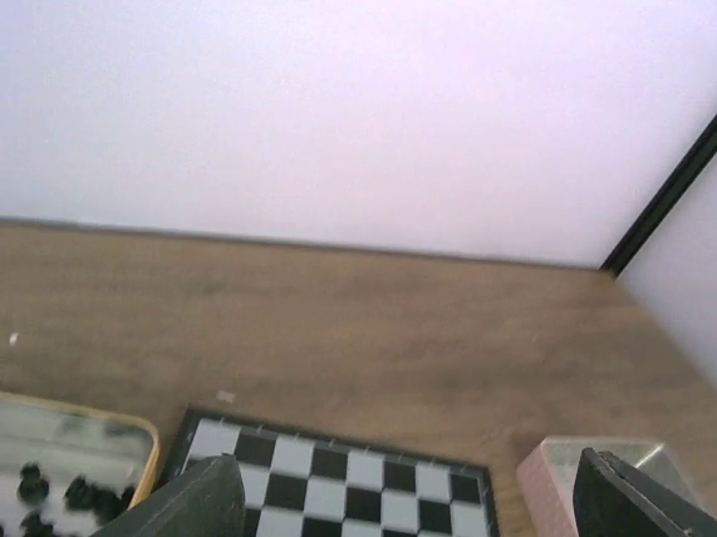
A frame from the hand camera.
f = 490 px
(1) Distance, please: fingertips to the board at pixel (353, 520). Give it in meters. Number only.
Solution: 0.325
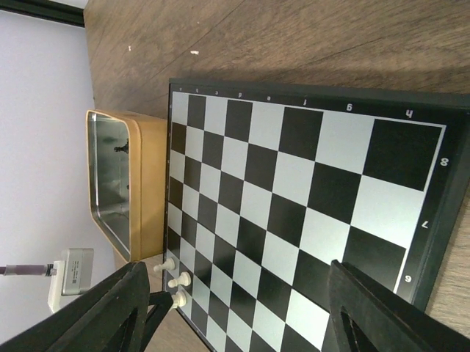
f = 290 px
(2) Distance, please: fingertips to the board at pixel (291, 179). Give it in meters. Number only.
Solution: 0.117
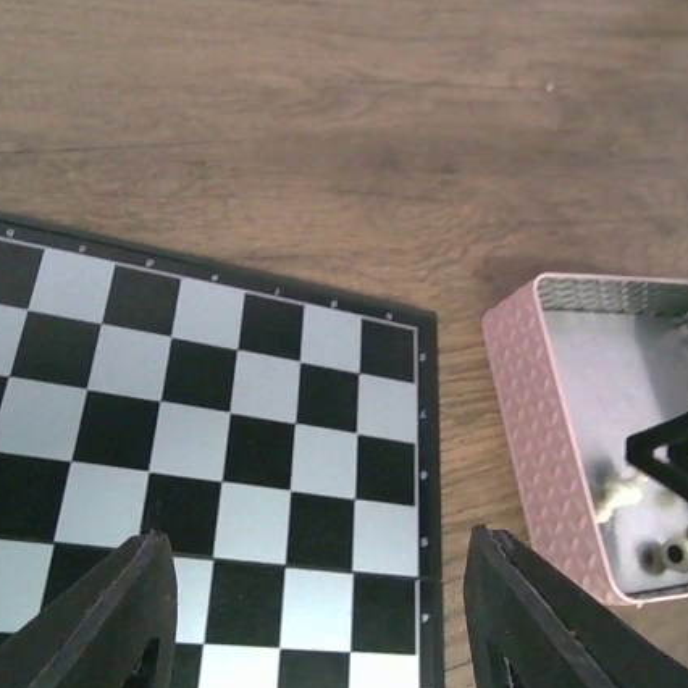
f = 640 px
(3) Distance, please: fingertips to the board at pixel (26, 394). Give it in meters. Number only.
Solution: 0.207
